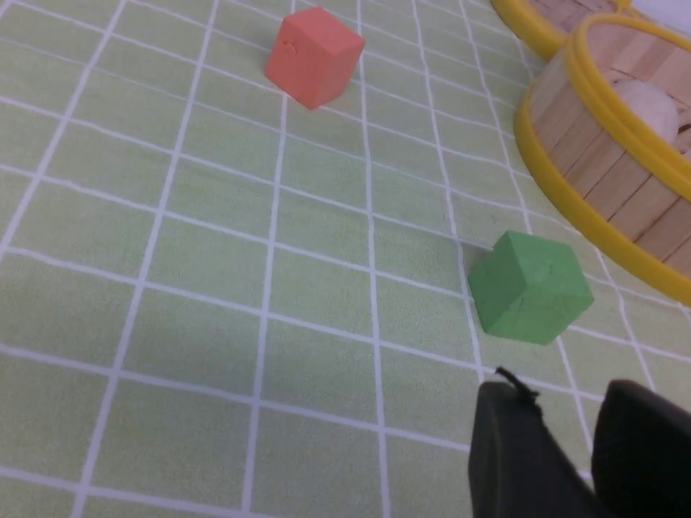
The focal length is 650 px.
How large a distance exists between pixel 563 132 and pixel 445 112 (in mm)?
72

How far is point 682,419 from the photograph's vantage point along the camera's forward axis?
99 mm

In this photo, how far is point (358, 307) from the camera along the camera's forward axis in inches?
10.73

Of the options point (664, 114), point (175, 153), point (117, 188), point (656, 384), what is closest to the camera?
point (117, 188)

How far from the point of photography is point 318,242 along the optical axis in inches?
11.40

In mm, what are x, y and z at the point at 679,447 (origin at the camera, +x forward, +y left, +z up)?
(96, -48, -27)

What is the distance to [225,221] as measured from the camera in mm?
274

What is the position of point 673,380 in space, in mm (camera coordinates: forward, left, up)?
(328, -160, -60)

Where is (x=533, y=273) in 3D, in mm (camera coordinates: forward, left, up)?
(280, -79, -6)

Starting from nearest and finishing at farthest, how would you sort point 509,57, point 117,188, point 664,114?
point 117,188
point 664,114
point 509,57

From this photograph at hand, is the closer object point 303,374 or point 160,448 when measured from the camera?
point 160,448

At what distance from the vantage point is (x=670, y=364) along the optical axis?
33.6 centimetres

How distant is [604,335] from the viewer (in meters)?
0.330

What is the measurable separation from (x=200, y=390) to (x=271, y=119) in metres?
0.168

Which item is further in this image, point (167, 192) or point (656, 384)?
point (656, 384)

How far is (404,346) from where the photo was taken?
268 millimetres

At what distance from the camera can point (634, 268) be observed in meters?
0.376

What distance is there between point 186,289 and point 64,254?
1.77 inches

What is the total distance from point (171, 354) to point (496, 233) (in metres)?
0.196

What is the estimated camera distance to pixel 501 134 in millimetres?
429

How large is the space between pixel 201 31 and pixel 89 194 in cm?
15.4

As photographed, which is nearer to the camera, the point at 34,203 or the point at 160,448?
the point at 160,448

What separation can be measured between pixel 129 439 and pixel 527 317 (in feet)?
0.574
